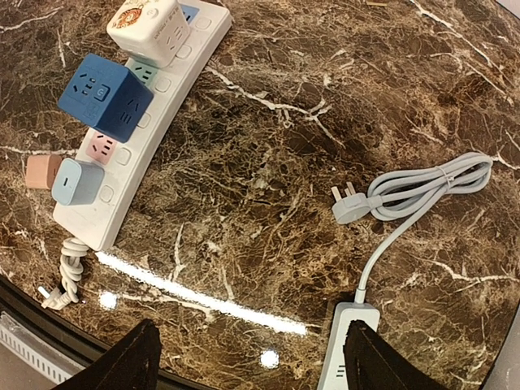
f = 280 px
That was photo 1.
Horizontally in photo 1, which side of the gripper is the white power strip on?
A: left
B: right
A: left
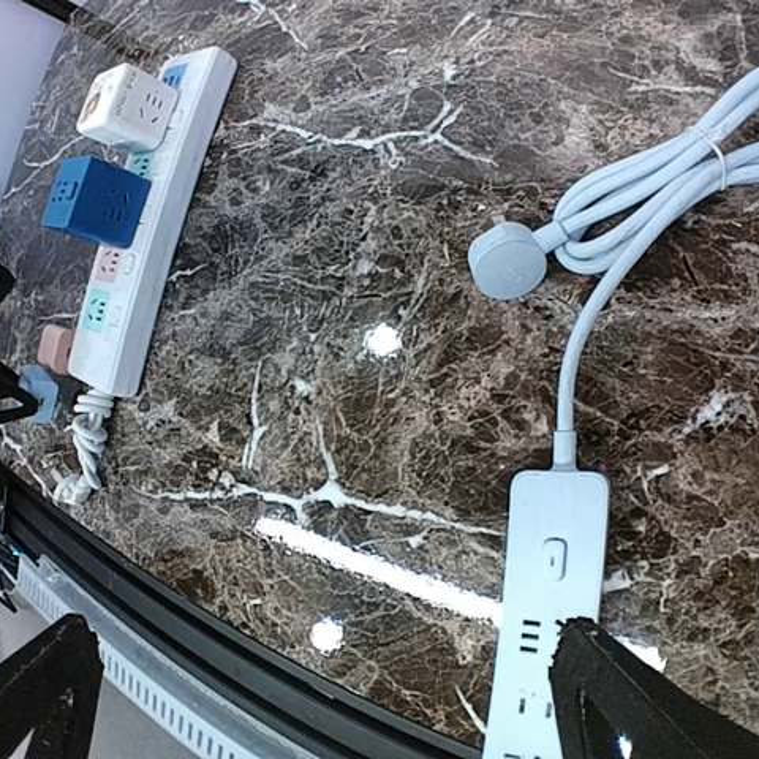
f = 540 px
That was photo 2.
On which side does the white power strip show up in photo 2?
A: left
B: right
A: left
